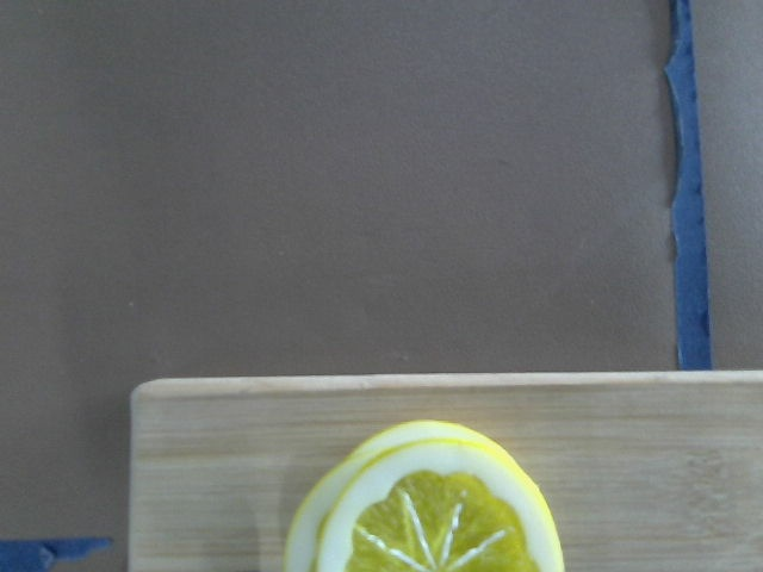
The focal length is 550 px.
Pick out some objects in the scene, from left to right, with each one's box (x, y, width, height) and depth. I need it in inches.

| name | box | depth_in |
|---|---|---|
| wooden cutting board | [130, 372, 633, 200] | 5.9 |
| yellow lemon slice | [283, 419, 221, 153] | 5.2 |
| yellow lemon slice | [316, 439, 248, 133] | 4.9 |
| blue tape strip | [665, 0, 48, 369] | 6.6 |

